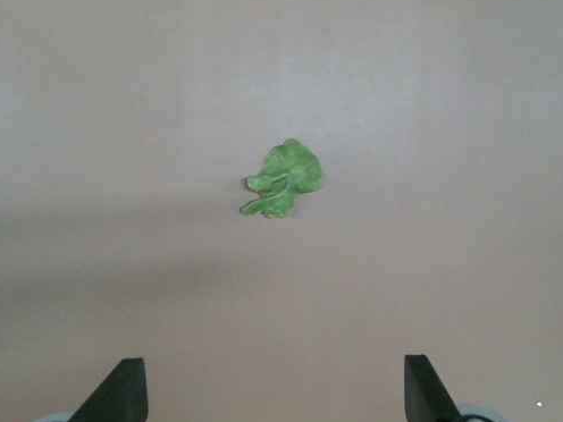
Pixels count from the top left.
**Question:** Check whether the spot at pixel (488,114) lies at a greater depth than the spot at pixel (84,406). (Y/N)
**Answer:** Y

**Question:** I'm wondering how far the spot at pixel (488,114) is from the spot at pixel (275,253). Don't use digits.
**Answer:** fifteen inches

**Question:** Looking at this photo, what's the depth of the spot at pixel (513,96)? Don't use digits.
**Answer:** twenty-five inches

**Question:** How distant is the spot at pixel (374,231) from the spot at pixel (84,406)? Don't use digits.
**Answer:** twenty-two inches

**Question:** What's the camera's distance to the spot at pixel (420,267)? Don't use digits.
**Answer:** twenty-six inches

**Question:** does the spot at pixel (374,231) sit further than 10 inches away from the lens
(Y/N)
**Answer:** Y

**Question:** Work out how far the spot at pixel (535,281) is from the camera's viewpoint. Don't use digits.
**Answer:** twenty-seven inches

